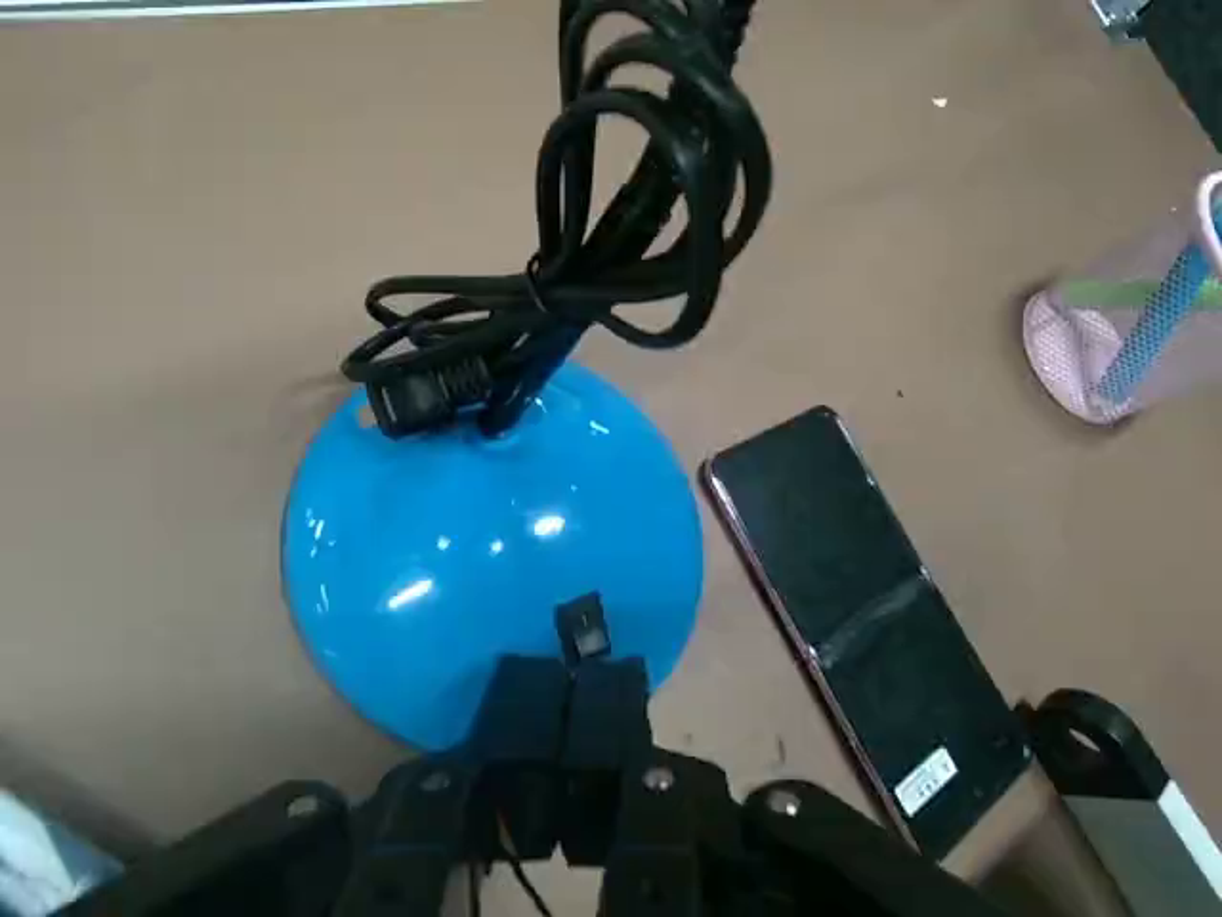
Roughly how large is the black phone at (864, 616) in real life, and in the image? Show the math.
True size ≈ 16.8 cm
Endpoints: (760, 434), (980, 816)
Size in the image = √((980 - 760)² + (816 - 434)²) = 441 px
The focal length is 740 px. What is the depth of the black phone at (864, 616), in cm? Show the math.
Distance from the camera = focal length × true size / size in the image = 740 × 16.8 / 441 = 28.2 cm
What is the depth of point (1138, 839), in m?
0.29
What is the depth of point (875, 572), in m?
0.30
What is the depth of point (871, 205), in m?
0.38
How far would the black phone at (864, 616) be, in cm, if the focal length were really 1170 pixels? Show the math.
Distance from the camera = focal length × true size / size in the image = 1170 × 16.8 / 441 = 44.6 cm
